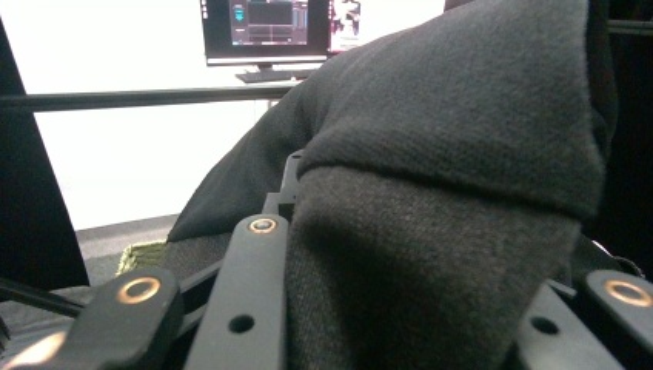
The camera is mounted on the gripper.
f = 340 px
[request] Distance from camera: which is greater, the spot at x=134, y=202 or the spot at x=227, y=343? Use a full sentence.
[reply] In terms of distance to the camera, between the spot at x=134, y=202 and the spot at x=227, y=343 the larger belongs to the spot at x=134, y=202.
[request] From the camera's viewpoint, is the spot at x=74, y=256 closer in than the spot at x=26, y=216?
[reply] no
[request] Tell me how far it is between the spot at x=227, y=343 and the spot at x=74, y=256. Answer in cm. Use a full sentence.
[reply] The distance separating the spot at x=227, y=343 and the spot at x=74, y=256 is roughly 149.2 cm.
[request] What is the distance between the spot at x=65, y=39 and the spot at x=191, y=91, measured point to point? Answer in cm. Use a full sentence.
[reply] Taking depth into account, the spot at x=65, y=39 and the spot at x=191, y=91 are 70.5 cm apart.
[request] How much distance separates the camera from the spot at x=191, y=91? Answer in cm. Use a full sentence.
[reply] The spot at x=191, y=91 lies at roughly 103.9 cm from the camera.
[request] If I'm looking through this camera, how far away is the spot at x=65, y=39? Answer in cm. Use a full sentence.
[reply] The distance from the camera to the spot at x=65, y=39 comes out to 129.2 cm.
[request] Find the real distance, not the image one, between the spot at x=26, y=216 and the spot at x=134, y=202. Answer in cm. Use a full sentence.
[reply] The distance of the spot at x=26, y=216 from the spot at x=134, y=202 is about 51.8 cm.
